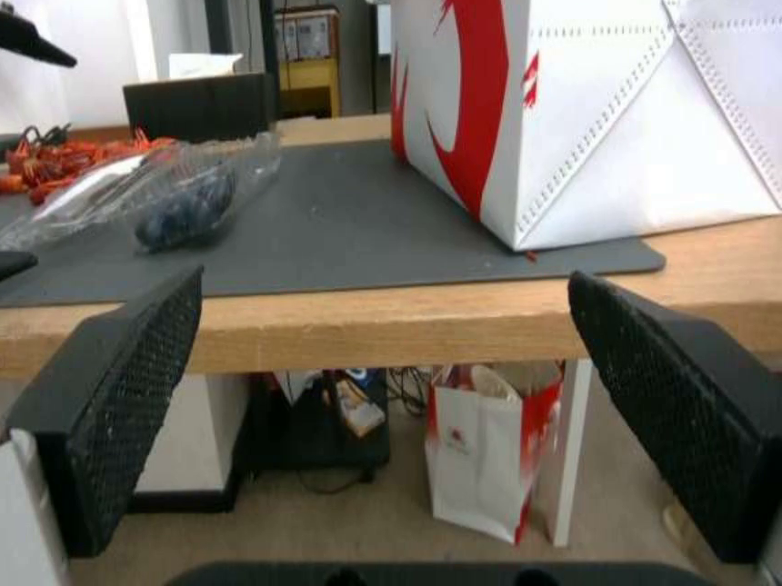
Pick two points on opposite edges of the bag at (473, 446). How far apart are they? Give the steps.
Real span ≈ 26.4 cm
Opposite edges: (425, 442), (543, 454)
Apparent span = √((543 − 425)² + (454 − 442)²) = 119 px
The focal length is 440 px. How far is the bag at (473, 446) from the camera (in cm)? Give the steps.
Distance from the camera = focal length × real span ÷ apparent span = 440 × 26.4 ÷ 119 = 97.6 cm
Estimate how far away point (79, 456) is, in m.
0.068
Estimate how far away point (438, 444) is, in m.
1.057
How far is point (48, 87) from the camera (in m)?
0.852
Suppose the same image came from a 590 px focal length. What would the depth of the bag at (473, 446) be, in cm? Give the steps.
Distance from the camera = focal length × real span ÷ apparent span = 590 × 26.4 ÷ 119 = 130.9 cm
